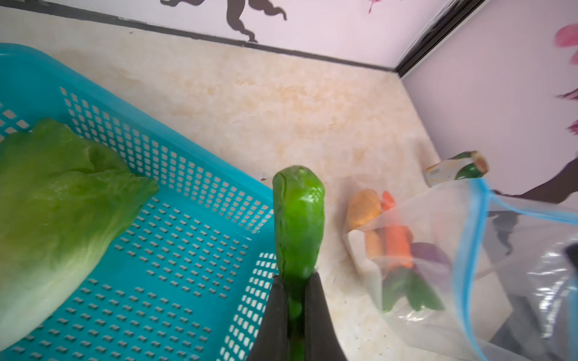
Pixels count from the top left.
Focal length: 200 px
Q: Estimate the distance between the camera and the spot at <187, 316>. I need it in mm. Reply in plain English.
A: 245 mm from the camera.
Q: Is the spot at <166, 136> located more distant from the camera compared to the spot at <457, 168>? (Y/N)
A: N
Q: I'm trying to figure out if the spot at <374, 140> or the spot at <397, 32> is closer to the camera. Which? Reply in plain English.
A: The closer one is the spot at <374, 140>.
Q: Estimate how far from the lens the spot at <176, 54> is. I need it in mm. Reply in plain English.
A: About 372 mm.
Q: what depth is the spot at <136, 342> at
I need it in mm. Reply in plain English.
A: That's 219 mm.
